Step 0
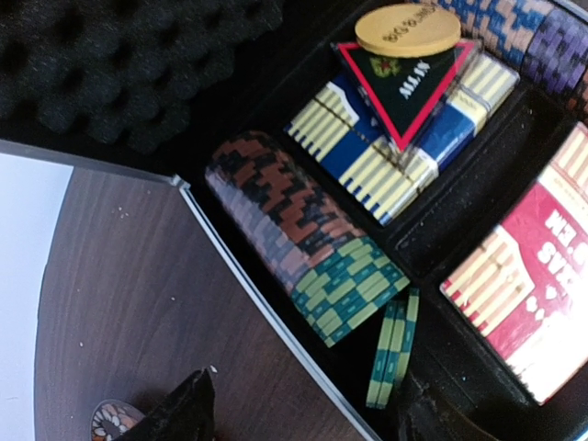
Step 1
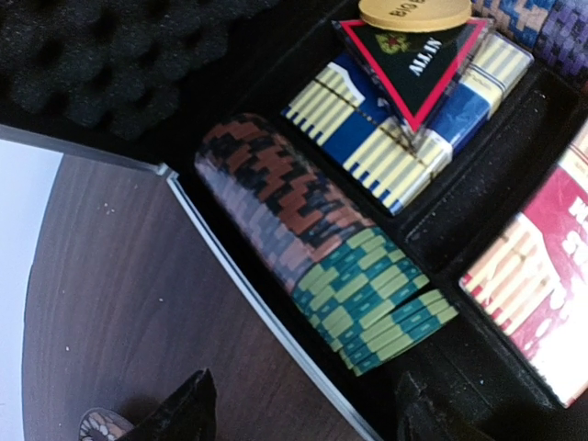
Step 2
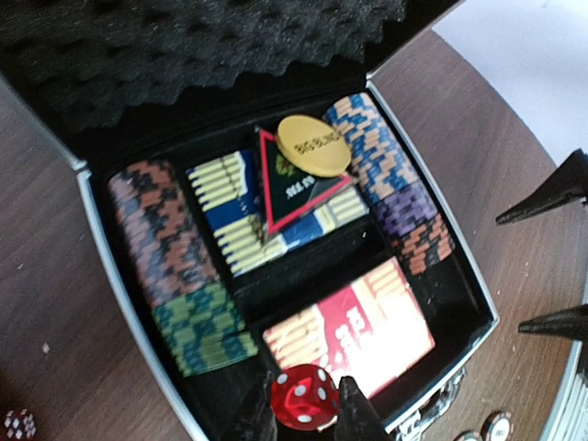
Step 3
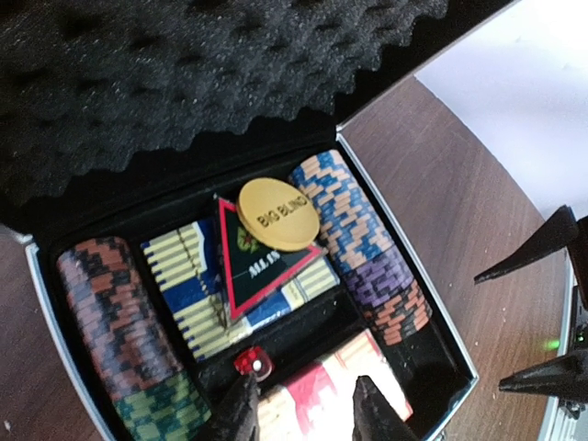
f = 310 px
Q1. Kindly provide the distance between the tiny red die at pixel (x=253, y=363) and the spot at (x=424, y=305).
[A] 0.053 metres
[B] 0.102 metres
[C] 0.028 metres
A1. B

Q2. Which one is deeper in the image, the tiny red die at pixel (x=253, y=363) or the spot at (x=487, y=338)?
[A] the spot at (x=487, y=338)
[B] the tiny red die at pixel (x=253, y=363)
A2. A

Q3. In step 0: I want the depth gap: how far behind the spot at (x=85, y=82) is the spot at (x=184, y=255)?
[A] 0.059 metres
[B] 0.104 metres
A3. B

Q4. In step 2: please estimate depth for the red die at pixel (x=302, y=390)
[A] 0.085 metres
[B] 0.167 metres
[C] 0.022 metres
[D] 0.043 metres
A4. A

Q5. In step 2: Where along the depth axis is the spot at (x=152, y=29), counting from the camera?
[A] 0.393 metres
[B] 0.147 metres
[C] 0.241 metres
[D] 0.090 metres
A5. D

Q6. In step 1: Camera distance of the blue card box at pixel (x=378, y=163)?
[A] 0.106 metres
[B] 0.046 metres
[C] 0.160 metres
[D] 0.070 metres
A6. A

